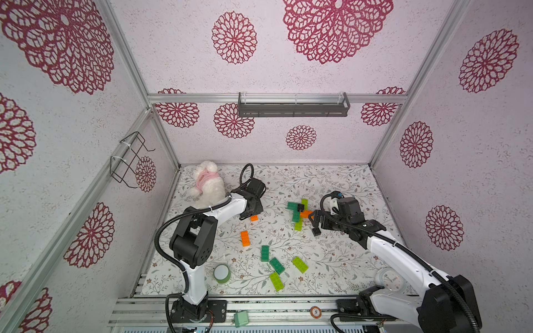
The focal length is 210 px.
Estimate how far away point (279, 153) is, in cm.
122.6
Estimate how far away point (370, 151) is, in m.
1.211
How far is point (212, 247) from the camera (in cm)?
54.8
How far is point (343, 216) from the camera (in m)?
0.674
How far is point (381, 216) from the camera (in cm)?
101.6
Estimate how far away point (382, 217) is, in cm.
101.3
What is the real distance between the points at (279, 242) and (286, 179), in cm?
37.8
